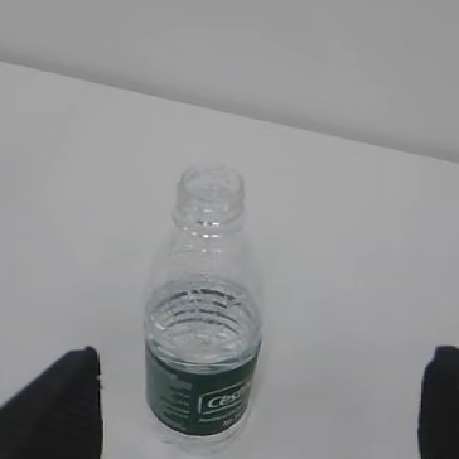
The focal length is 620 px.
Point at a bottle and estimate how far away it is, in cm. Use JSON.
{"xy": [202, 325], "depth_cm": 29.5}
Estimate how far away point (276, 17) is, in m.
0.578
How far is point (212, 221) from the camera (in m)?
0.269
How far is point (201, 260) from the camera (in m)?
0.282
